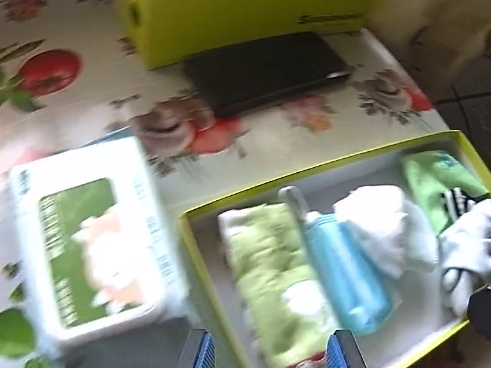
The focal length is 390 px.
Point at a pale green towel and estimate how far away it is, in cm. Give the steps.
Position in the image: (292, 319)
Edge pixels: (253, 207), (307, 365)
Span in the image = √((307 - 253)² + (365 - 207)²) = 167 px
Actual span ≈ 10.2 cm
Distance = focal length · actual span / span in the image = 390 · 10.2 / 167 = 23.8 cm
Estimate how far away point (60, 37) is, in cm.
32.9
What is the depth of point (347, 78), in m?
0.38
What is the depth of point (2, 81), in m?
0.29
